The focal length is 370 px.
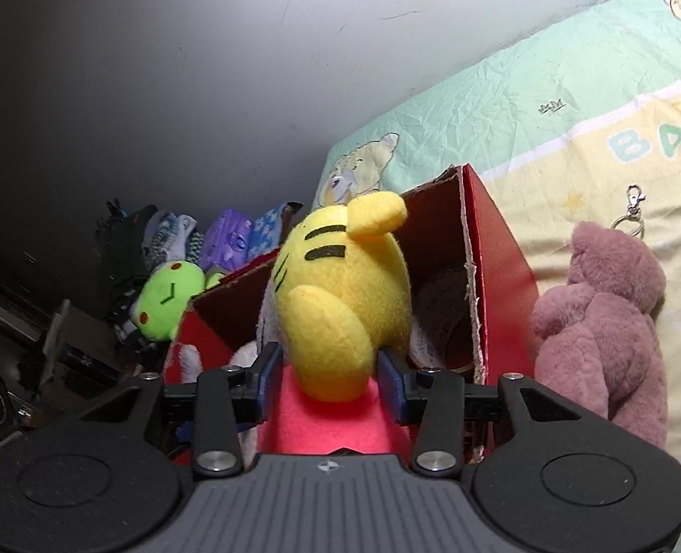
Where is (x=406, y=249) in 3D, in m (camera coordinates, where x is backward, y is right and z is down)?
(-0.240, 0.043, -0.017)

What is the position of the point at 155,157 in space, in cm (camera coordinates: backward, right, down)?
(-73.1, -41.1, -26.3)

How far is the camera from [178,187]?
802 mm

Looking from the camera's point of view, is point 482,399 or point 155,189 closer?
point 482,399

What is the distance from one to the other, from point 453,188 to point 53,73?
862 mm

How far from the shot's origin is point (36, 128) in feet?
2.19

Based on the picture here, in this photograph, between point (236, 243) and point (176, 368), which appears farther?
point (236, 243)

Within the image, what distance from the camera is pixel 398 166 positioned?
1.532 ft

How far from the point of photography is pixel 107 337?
105.5cm

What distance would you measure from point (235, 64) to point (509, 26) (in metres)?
0.45

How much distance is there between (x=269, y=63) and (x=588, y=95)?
0.48 m

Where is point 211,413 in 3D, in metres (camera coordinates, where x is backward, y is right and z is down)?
(-0.071, -0.027, 0.029)

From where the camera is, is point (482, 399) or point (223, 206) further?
point (223, 206)

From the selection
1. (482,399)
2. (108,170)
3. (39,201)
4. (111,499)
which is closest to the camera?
(111,499)

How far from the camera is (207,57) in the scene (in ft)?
1.74

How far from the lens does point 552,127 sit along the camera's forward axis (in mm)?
316

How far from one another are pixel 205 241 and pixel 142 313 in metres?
0.23

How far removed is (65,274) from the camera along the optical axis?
51.26 inches

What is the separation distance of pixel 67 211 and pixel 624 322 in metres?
1.29

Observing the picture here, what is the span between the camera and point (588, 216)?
24.6 cm

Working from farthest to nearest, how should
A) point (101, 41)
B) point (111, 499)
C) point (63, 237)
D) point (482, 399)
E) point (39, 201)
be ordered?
1. point (63, 237)
2. point (39, 201)
3. point (101, 41)
4. point (482, 399)
5. point (111, 499)

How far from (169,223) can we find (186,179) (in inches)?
4.60

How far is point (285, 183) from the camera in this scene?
0.75 metres
